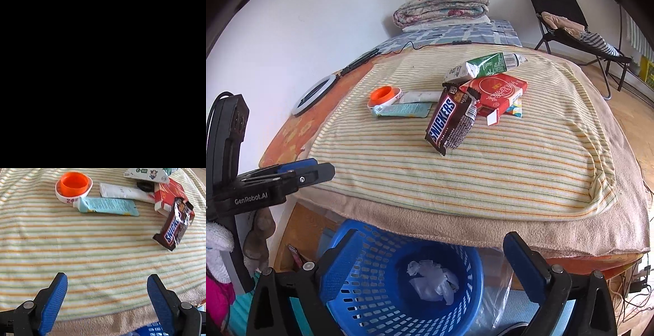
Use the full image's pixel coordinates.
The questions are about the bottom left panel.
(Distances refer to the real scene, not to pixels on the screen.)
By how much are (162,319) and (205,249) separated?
0.819ft

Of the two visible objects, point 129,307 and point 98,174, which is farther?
point 98,174

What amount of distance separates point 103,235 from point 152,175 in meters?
0.159

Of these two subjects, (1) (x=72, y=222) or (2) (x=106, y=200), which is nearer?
(1) (x=72, y=222)

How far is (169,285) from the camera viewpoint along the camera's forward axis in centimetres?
19.7

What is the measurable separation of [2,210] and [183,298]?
1.014 feet

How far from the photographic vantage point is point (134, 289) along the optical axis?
0.183m

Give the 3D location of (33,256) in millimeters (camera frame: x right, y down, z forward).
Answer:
(-87, 7, 169)

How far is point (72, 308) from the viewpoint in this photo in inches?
6.09

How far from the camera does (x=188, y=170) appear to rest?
0.445 metres

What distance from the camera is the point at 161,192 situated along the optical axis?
239 mm

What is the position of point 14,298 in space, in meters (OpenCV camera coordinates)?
(-0.100, 0.055, 0.141)

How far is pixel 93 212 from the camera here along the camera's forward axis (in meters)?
0.219

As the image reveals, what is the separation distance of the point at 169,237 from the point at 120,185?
136 mm

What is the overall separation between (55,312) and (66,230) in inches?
5.10

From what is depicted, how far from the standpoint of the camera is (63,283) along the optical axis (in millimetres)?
108

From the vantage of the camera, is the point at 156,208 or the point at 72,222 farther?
the point at 156,208

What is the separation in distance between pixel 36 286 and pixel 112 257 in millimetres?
104

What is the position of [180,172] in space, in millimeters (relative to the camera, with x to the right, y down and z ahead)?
(253, -253, 379)

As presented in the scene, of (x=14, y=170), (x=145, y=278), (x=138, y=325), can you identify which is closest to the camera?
(x=138, y=325)

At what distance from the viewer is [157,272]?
202 mm

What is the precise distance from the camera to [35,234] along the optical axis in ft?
0.593

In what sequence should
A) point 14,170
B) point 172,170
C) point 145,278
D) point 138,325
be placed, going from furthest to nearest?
point 172,170, point 14,170, point 145,278, point 138,325
